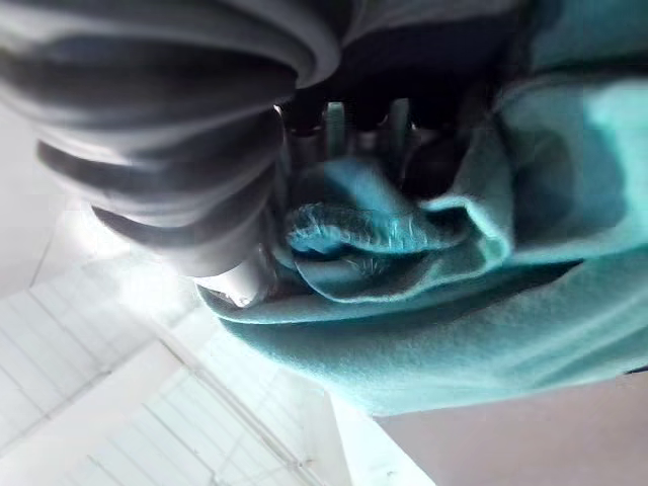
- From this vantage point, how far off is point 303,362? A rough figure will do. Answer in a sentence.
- The range from the camera to point 303,362 is 4 inches.
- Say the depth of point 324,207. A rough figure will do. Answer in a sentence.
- Point 324,207 is at a depth of 3 inches.
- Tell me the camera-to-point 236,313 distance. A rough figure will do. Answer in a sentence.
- The distance from the camera to point 236,313 is 3 inches.
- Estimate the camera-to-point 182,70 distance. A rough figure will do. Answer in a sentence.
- Measured from the camera, point 182,70 is 1 inch away.
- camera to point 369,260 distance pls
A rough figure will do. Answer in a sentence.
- The distance from the camera to point 369,260 is 3 inches.
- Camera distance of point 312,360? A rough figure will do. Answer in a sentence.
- Point 312,360 lies at roughly 3 inches from the camera.
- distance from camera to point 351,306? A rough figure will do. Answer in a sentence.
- From the lens, point 351,306 is about 3 inches away.
